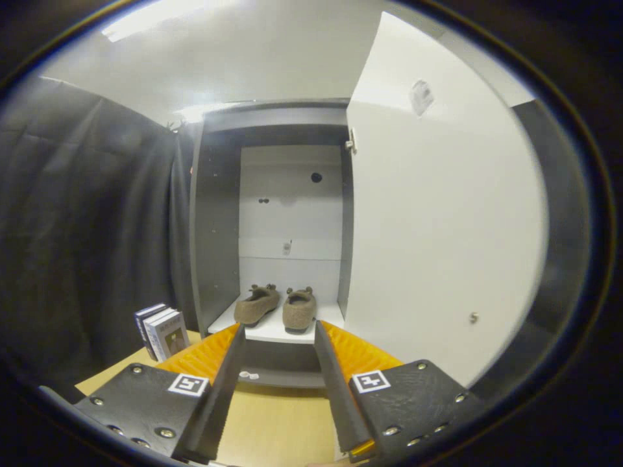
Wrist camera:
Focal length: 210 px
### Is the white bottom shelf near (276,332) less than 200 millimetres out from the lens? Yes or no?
no

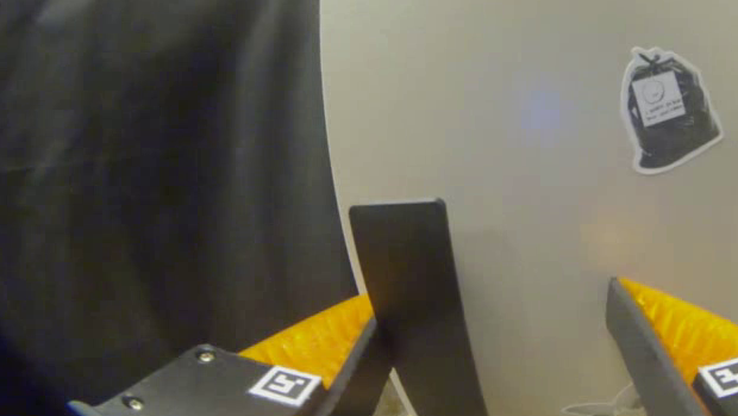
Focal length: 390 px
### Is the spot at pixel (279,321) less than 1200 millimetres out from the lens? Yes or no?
yes

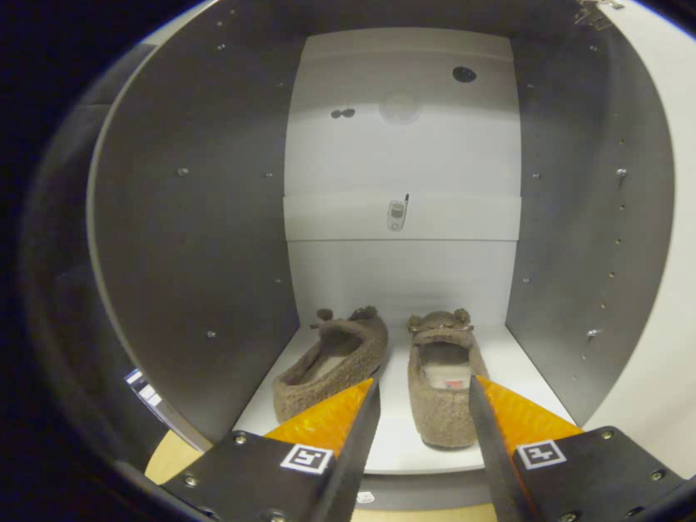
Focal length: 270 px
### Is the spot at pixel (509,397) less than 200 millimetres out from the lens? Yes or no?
yes

